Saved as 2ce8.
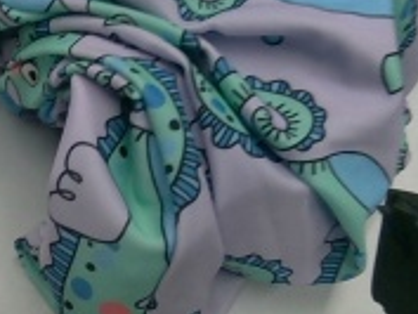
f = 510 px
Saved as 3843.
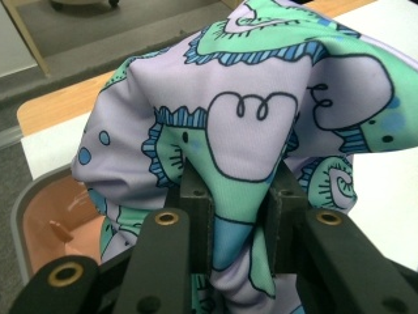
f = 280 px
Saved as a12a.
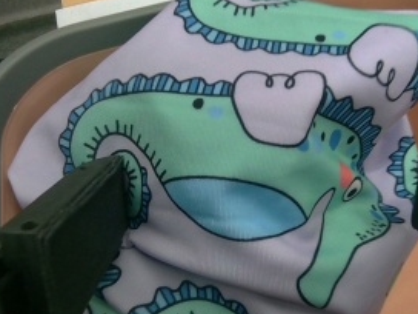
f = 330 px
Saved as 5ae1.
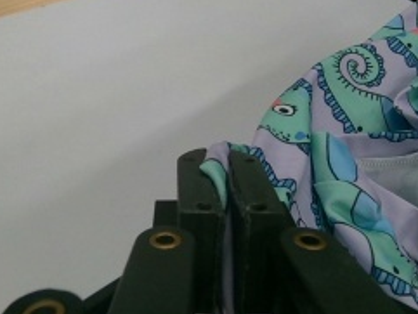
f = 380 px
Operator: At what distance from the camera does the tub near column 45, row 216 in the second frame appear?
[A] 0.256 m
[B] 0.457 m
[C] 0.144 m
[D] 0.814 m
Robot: [A] 0.256 m
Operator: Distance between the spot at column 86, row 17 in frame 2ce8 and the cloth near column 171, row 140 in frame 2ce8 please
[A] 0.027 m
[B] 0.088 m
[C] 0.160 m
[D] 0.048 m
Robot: [D] 0.048 m
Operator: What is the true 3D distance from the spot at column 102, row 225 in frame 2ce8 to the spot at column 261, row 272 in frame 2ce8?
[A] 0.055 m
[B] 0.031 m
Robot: [A] 0.055 m
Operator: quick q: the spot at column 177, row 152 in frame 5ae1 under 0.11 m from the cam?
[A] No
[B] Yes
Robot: [A] No
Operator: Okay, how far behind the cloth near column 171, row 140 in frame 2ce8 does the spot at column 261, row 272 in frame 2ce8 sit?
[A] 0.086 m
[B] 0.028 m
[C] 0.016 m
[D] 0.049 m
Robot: [B] 0.028 m
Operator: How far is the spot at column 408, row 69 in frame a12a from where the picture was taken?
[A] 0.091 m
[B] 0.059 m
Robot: [A] 0.091 m
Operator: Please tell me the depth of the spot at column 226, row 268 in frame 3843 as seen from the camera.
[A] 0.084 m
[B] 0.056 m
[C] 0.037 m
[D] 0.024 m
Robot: [A] 0.084 m
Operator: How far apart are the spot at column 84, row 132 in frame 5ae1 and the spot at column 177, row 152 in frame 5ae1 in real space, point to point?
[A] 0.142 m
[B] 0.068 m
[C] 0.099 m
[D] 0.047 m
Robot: [B] 0.068 m
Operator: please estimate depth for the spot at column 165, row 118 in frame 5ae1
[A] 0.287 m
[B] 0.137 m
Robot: [A] 0.287 m
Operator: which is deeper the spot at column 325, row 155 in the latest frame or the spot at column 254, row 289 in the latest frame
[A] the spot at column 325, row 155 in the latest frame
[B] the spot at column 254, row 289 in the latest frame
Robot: [A] the spot at column 325, row 155 in the latest frame
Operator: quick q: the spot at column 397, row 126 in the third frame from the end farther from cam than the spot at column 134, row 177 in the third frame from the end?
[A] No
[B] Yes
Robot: [A] No
